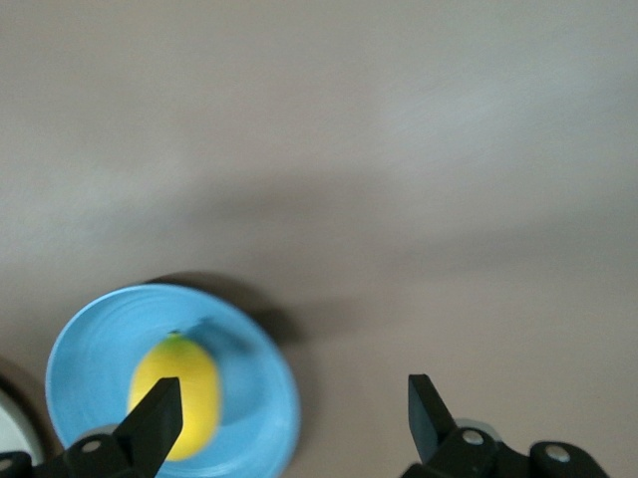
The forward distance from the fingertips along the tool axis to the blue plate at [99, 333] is 149mm.
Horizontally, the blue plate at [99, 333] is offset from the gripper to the left.
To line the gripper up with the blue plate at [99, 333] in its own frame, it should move 170mm to the left and 33mm down.
